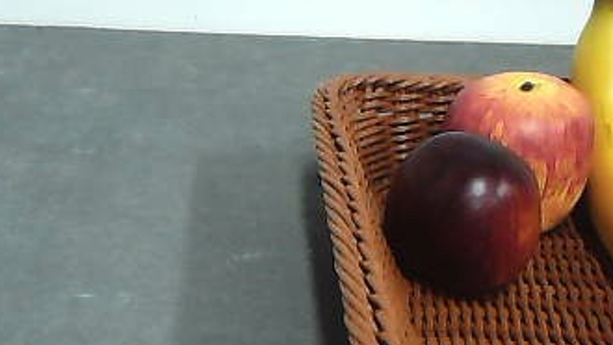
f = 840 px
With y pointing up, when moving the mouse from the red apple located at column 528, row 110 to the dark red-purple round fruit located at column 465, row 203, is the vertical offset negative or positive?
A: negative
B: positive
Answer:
A
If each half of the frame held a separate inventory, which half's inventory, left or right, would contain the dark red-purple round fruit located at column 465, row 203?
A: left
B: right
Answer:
B
